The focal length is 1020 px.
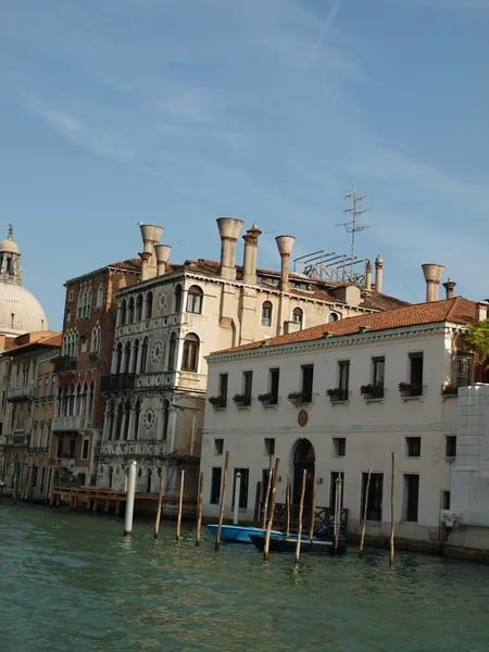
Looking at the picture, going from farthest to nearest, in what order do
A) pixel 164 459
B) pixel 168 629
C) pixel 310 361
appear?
pixel 164 459 → pixel 310 361 → pixel 168 629

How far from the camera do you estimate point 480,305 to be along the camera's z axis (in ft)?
101

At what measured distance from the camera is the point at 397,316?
32969 mm

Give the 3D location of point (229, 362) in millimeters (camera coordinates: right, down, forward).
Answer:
(-552, 1370, 38500)

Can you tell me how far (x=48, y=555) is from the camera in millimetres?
23828

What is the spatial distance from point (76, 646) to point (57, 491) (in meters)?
33.7

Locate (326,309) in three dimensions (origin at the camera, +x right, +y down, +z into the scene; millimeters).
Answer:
(3804, -781, 47438)

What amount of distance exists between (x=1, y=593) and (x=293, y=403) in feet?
59.7

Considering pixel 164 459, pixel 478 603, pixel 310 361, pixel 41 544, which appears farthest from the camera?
pixel 164 459

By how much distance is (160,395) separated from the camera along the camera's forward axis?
143 feet

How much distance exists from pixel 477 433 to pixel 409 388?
354cm

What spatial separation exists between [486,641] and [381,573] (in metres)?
7.45

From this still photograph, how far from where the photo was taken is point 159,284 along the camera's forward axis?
149 feet

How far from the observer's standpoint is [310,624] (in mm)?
16359

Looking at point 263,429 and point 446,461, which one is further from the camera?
point 263,429

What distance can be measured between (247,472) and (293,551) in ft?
32.3

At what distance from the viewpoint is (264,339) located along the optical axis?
40.8 meters

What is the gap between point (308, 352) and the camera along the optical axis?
34500mm

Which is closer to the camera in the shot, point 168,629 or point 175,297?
point 168,629

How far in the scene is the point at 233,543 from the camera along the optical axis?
28.7m

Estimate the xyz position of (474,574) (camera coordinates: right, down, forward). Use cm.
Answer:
(528, 570, 2348)

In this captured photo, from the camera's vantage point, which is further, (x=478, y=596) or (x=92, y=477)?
(x=92, y=477)

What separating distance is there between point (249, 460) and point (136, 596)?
18.6 metres
